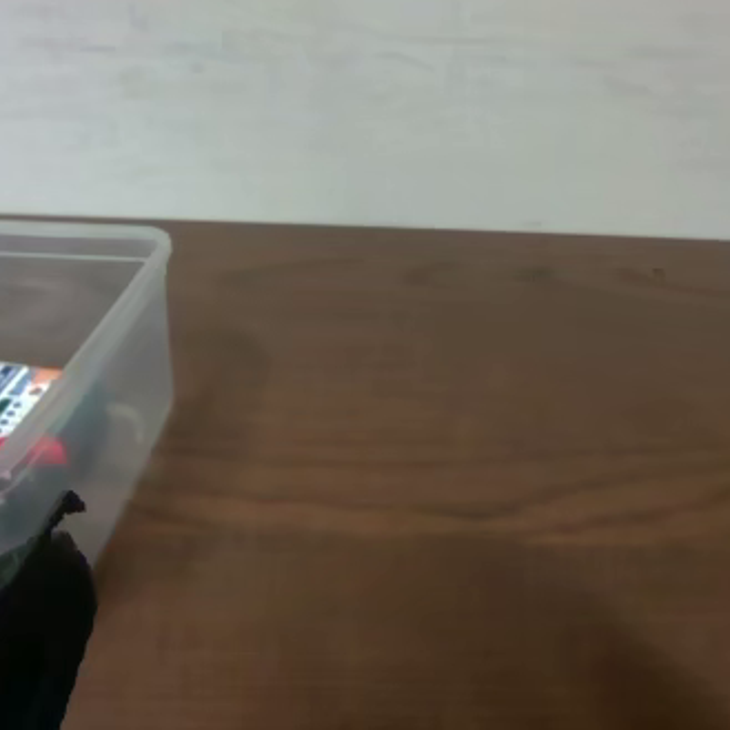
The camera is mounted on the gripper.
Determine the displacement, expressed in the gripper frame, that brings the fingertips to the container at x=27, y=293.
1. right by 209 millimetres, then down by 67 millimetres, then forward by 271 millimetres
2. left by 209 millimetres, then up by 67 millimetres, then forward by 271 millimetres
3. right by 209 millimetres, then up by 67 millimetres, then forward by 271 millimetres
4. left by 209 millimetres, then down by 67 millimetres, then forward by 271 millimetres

4.

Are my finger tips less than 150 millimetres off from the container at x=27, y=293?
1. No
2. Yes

1.

